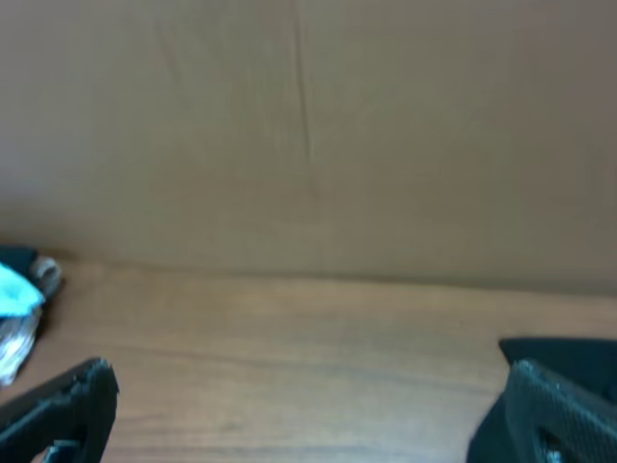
Input: Can you tell if point (52, 301) is more than 40 centimetres away from the camera?
Output: yes
Input: Can you tell if point (531, 432) is more than 17 centimetres away from the camera?
Output: no
Input: Can you tell if point (417, 326) is more than 100 centimetres away from the camera?
Output: no
